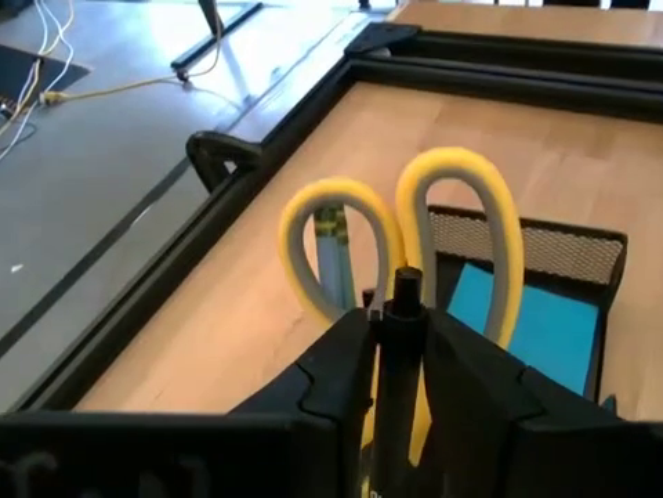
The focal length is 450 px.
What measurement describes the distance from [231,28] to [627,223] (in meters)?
3.01

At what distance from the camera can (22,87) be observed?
279.7cm

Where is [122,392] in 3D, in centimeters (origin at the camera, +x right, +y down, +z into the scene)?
(-13.0, 8.9, 28.3)

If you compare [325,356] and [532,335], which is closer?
[325,356]

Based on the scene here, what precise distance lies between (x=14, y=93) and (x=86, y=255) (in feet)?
5.68

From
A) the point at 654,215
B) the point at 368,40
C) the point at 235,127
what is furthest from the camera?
the point at 235,127

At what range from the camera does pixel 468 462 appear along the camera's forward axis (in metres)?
0.07

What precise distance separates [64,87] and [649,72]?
10.305ft

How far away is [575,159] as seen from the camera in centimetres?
32.4

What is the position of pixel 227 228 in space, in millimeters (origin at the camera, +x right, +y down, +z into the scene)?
(-81, -16, 357)

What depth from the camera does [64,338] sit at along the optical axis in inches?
57.95

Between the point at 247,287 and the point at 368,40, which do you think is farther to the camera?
the point at 368,40

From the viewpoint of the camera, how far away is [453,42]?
428 mm

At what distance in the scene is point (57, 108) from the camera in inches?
101.91

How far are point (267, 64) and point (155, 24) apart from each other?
1.22m

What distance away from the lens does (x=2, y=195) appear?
2.11 meters

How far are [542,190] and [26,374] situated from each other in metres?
1.60

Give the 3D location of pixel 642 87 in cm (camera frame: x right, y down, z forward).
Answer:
(23.8, -12.3, 32.7)

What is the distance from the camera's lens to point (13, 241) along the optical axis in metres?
1.86

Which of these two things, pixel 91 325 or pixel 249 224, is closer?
pixel 91 325

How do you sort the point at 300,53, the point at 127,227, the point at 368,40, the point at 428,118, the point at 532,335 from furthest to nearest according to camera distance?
the point at 300,53, the point at 127,227, the point at 368,40, the point at 428,118, the point at 532,335

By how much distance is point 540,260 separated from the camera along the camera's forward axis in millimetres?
250

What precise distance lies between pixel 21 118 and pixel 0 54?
1.04 metres
